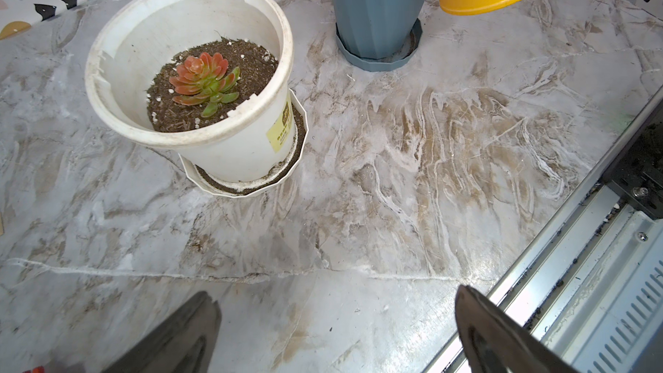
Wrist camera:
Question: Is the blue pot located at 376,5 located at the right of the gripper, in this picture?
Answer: yes

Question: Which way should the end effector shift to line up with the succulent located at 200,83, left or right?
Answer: To center on the succulent located at 200,83, the arm must translate left.

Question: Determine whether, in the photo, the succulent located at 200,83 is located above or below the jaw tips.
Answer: In the photo, the succulent located at 200,83 is above the jaw tips.

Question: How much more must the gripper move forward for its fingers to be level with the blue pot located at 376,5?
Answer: The forward distance from the fingertips along the tool axis to the blue pot located at 376,5 is 0.264 m.

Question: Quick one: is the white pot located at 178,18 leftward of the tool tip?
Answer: yes

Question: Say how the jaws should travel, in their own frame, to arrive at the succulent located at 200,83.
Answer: Using the gripper's own axes, the move from the fingertips to the succulent located at 200,83 is 0.127 m left, 0.047 m up and 0.174 m forward.

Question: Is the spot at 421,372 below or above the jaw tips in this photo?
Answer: The spot at 421,372 appears below the jaw tips in the photo.

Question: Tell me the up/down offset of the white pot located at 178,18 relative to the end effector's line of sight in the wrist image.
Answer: The end-effector-frame vertical offset from the gripper line to the white pot located at 178,18 comes out to 0.099 m up.

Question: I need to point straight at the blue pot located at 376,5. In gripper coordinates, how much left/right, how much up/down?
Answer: In the gripper's frame, pointing the fingers straight at the blue pot located at 376,5 calls for a shift of 0.045 m right and 0.113 m up.

